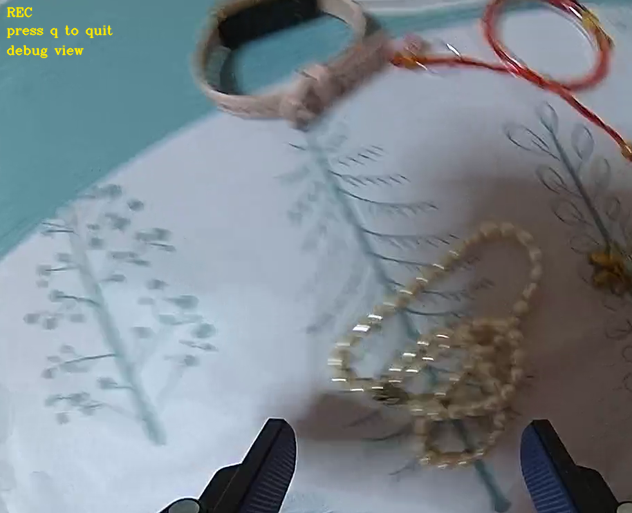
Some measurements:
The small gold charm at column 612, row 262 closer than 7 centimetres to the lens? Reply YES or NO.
NO.
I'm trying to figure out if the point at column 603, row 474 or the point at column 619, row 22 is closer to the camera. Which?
The point at column 603, row 474.
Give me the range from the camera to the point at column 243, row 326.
Around 14.3 centimetres.
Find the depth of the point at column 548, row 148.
Around 14.3 centimetres.
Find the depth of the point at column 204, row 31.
Around 14.8 centimetres.
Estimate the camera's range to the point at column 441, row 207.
Around 14.3 centimetres.
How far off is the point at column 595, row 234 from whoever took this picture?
Around 13.4 centimetres.
